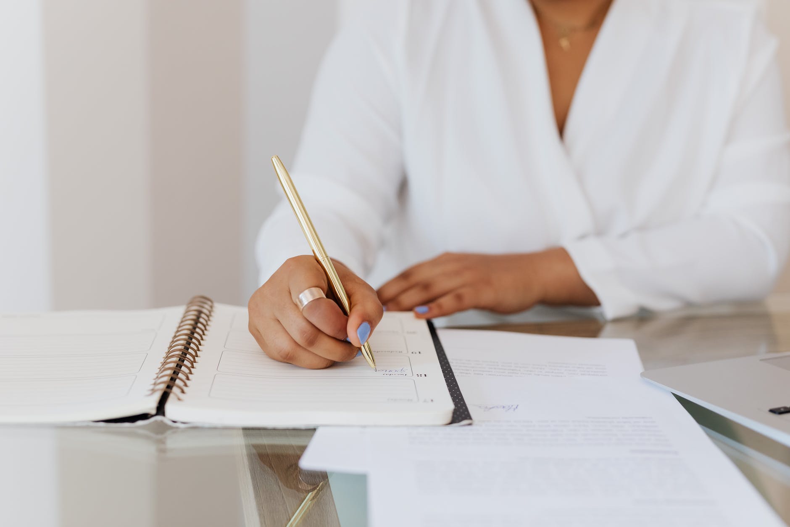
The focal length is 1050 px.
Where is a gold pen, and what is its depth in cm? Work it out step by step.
Pixel: (316, 246)
Edge pixels: (273, 156), (375, 368)
Span in the image = √((375 − 273)² + (368 − 156)²) = 235 px
True span ≈ 14.3 cm
Distance = focal length × true span / span in the image = 1050 × 14.3 / 235 = 63.9 cm
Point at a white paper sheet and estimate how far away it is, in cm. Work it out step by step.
Pixel: (560, 464)
Edge pixels: (370, 461), (743, 477)
Span in the image = √((743 − 370)² + (477 − 461)²) = 373 px
True span ≈ 19.5 cm
Distance = focal length × true span / span in the image = 1050 × 19.5 / 373 = 54.9 cm
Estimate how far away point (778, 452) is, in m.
0.587
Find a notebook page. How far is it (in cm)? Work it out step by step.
Pixel: (314, 393)
Edge pixels: (167, 402), (442, 380)
Span in the image = √((442 − 167)² + (402 − 380)²) = 276 px
True span ≈ 16.3 cm
Distance = focal length × true span / span in the image = 1050 × 16.3 / 276 = 62.0 cm
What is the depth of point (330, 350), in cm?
63.5
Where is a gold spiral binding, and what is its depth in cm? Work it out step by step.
Pixel: (183, 350)
Edge pixels: (161, 403), (205, 297)
Span in the image = √((205 − 161)² + (403 − 297)²) = 115 px
True span ≈ 7.1 cm
Distance = focal length × true span / span in the image = 1050 × 7.1 / 115 = 64.8 cm
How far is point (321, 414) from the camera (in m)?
0.579
